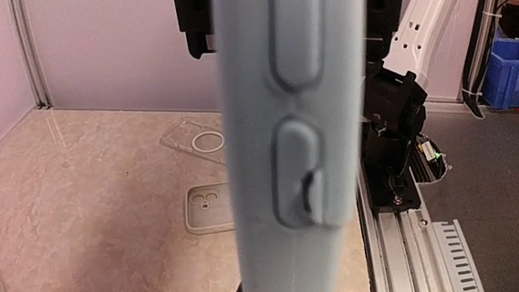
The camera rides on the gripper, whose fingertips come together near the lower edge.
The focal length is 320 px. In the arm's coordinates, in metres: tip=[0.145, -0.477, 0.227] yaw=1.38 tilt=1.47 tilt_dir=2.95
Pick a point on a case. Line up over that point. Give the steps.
Case: at (290, 131)
Where the gripper would land: below the image
Error right in the image ≈ 0.002 m
Error up in the image ≈ -0.021 m, ignoring height (the point only appears above the landing spot because of the viewpoint)
Image right, in the arm's axes = (cos(yaw), sin(yaw)) = (cos(1.38), sin(1.38)) = (0.190, 0.982)
Image up, in the arm's axes = (-sin(yaw), cos(yaw)) = (-0.982, 0.190)
Move = error right · image right + error up · image up = 0.002 · (0.190, 0.982) + (-0.021) · (-0.982, 0.190) = (0.021, -0.002) m
Goal = tip + move = (0.145, -0.477) + (0.021, -0.002) = (0.166, -0.479) m
Length of the move = √(0.021² + (-0.002)²) = 0.021 m
Lined up to begin with (within 0.02 m)? 0.021 ≥ 0.02, so no
